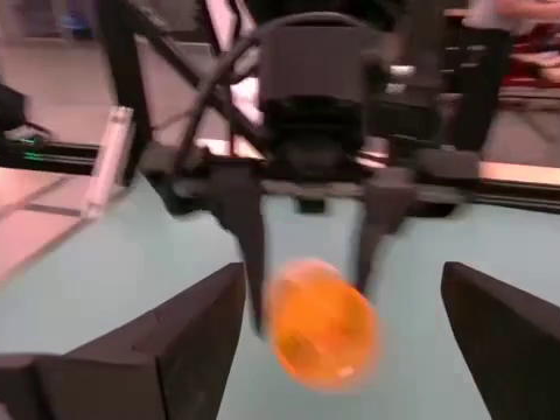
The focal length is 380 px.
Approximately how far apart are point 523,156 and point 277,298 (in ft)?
9.197

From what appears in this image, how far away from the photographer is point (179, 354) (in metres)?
0.066

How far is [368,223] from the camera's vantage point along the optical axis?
0.642ft

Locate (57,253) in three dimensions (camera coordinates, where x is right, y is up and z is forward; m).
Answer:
(-0.228, -0.045, 0.403)

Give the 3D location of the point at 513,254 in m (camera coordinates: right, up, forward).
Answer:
(0.247, -0.047, 0.379)

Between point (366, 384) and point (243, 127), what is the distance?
333mm

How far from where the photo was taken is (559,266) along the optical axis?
0.361 m

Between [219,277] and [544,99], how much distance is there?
153.96 inches

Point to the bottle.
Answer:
(322, 321)

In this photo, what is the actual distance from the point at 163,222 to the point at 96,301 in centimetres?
13.0

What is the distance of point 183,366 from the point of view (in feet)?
0.222

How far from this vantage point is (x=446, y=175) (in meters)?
0.187

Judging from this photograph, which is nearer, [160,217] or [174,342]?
[174,342]

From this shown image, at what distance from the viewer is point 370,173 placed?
0.206m

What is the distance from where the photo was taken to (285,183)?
21.7 cm

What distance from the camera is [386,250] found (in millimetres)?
394

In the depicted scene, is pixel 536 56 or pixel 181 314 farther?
pixel 536 56

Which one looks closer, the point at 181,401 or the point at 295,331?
the point at 181,401
